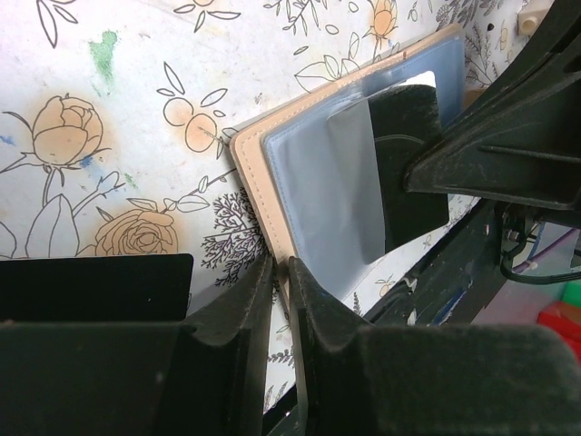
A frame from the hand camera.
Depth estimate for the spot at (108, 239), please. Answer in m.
0.108
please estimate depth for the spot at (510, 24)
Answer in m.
0.239
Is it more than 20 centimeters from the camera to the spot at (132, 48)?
no
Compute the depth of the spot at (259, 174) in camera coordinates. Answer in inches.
5.1
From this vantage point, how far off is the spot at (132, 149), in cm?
10.6
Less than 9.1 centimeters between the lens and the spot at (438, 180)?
no
